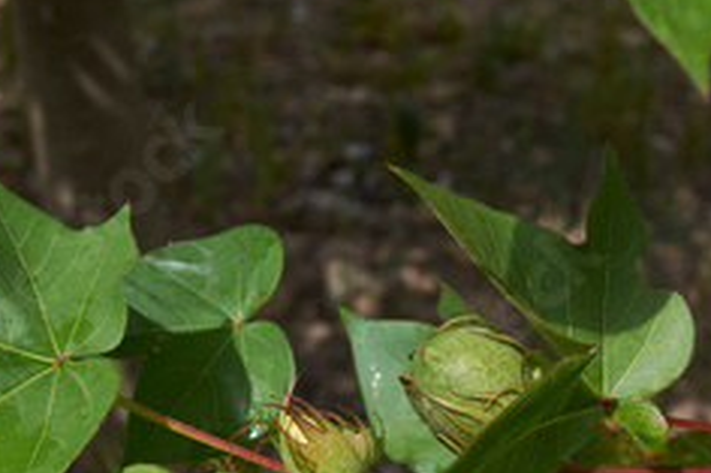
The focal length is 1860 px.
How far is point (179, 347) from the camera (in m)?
0.558
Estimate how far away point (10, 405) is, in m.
0.518
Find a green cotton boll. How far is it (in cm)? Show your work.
Position in the image: (468, 378)
Endpoints: (420, 417), (516, 341)
Size in pixels = √((516 − 420)² + (417 − 341)²) = 122 px
Physical size ≈ 3.3 cm
Distance from the camera = focal length × physical size ÷ size in pixels = 1860 × 3.3 ÷ 122 = 50.3 cm
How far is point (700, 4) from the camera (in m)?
0.414
